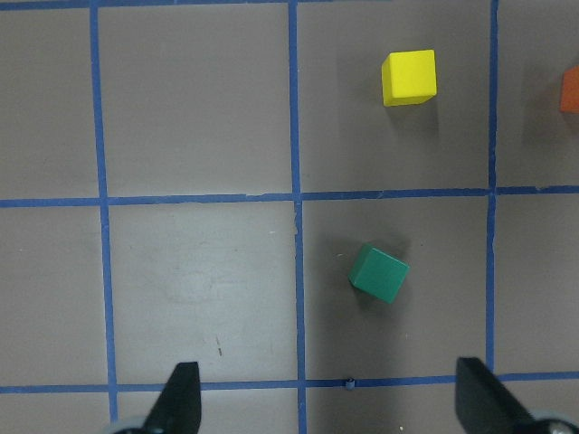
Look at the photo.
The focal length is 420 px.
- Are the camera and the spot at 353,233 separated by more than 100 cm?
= no
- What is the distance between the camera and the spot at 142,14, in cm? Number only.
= 51.0
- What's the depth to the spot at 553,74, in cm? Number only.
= 51.5
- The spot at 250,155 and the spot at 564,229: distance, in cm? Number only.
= 40.5
